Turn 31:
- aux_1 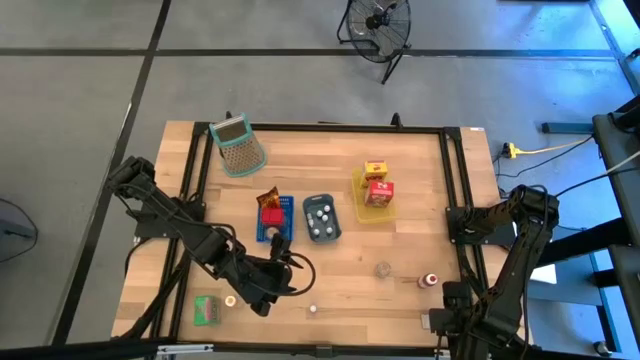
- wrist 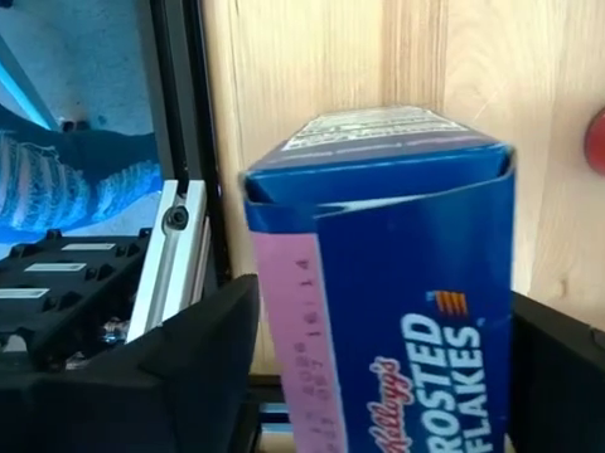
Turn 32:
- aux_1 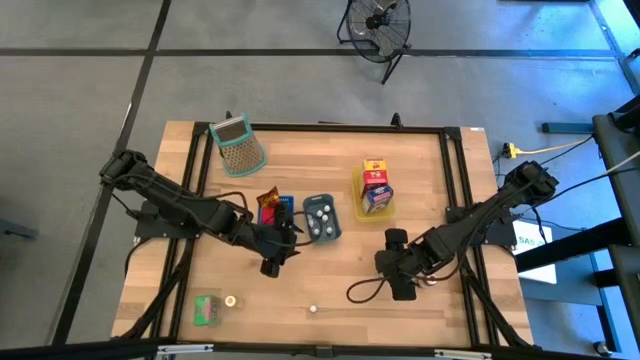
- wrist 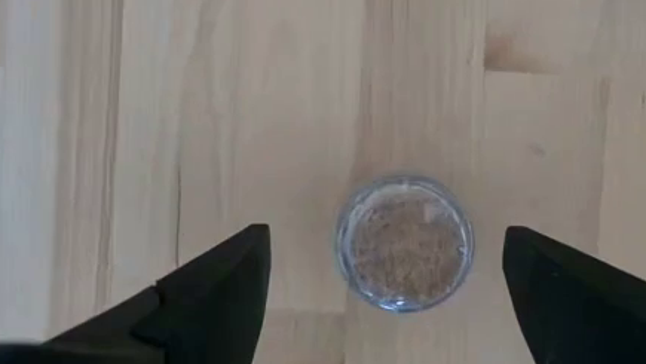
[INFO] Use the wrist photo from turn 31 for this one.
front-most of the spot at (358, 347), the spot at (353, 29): The spot at (358, 347)
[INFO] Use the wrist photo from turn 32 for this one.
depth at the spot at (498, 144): 0.18 metres
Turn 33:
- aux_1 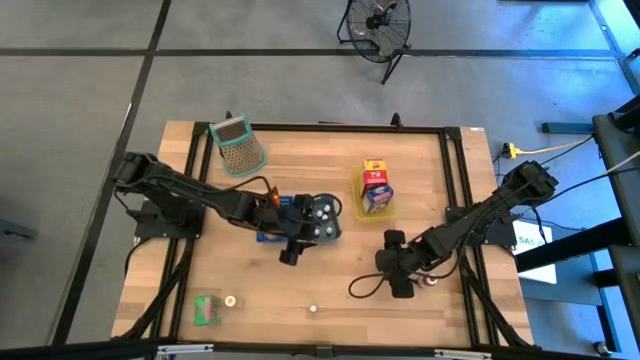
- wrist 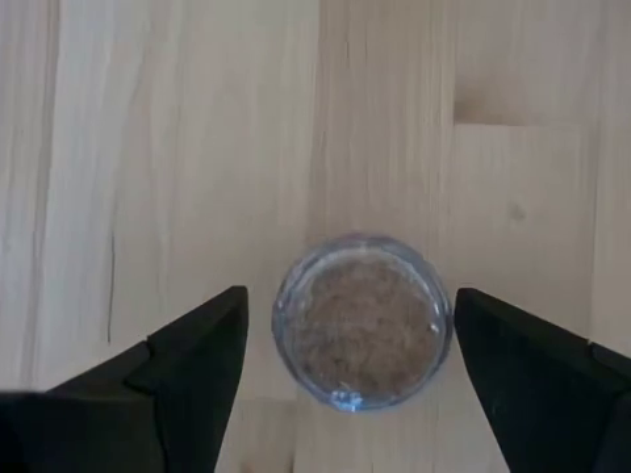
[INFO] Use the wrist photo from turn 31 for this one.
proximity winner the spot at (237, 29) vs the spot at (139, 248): The spot at (237, 29)
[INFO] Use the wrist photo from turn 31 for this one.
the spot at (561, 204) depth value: 0.18 metres
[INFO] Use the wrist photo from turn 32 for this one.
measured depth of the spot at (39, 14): 0.19 metres
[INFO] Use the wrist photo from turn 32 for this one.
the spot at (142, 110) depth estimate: 0.19 metres
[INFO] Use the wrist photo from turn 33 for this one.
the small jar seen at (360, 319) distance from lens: 0.09 metres
